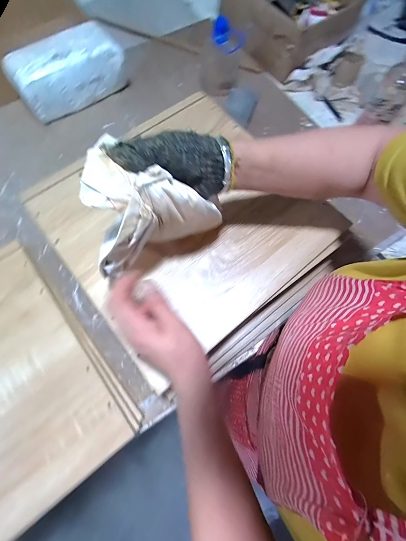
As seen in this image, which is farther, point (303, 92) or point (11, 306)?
point (303, 92)

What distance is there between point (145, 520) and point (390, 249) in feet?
4.841

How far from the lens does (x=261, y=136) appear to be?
61.2 centimetres

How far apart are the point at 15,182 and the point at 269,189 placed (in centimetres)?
55.1

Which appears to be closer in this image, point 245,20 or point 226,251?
point 226,251

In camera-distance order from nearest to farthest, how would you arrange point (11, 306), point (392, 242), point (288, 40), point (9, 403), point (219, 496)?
point (219, 496) < point (9, 403) < point (11, 306) < point (392, 242) < point (288, 40)

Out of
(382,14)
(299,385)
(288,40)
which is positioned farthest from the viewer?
(382,14)

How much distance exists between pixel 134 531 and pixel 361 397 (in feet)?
4.795

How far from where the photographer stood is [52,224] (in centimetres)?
38.6

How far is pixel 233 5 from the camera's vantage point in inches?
27.08

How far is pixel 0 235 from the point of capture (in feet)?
1.637

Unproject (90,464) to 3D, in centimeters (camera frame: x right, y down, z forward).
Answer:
(-15.6, 27.0, 33.2)

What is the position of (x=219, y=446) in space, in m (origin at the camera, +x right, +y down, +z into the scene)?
(0.017, 0.175, 0.240)

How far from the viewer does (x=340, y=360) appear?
0.541 ft

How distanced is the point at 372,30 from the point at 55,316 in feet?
3.671

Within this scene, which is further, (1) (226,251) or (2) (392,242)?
(2) (392,242)

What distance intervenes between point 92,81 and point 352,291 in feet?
2.422

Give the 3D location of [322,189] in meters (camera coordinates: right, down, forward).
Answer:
(0.152, -0.103, 0.312)

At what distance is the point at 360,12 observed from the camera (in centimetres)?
64.9

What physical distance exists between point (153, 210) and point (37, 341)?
0.309 meters

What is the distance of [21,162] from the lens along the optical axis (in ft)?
1.795

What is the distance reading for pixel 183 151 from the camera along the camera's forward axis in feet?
0.807

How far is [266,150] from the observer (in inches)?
10.97
